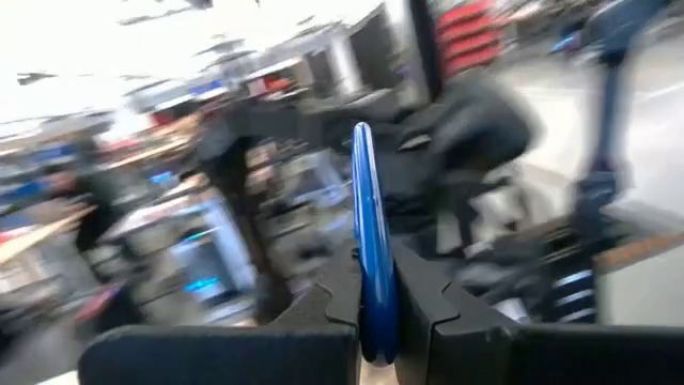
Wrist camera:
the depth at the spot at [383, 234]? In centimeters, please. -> 9
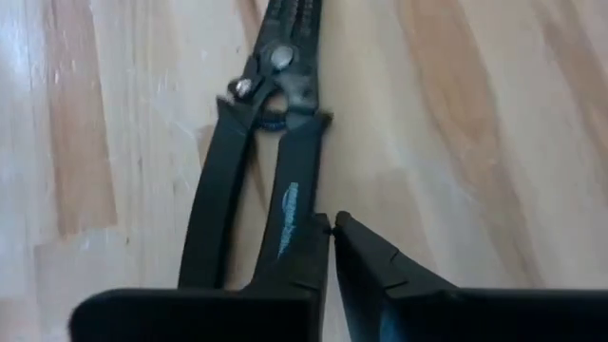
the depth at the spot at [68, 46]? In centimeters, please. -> 16
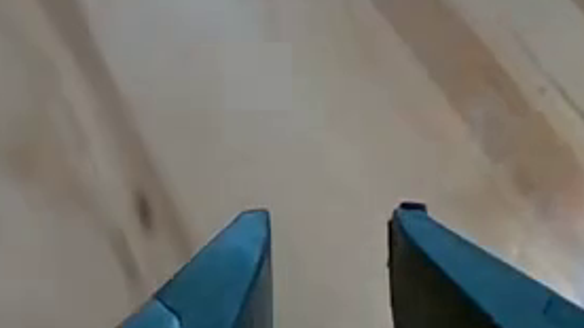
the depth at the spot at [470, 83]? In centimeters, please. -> 19
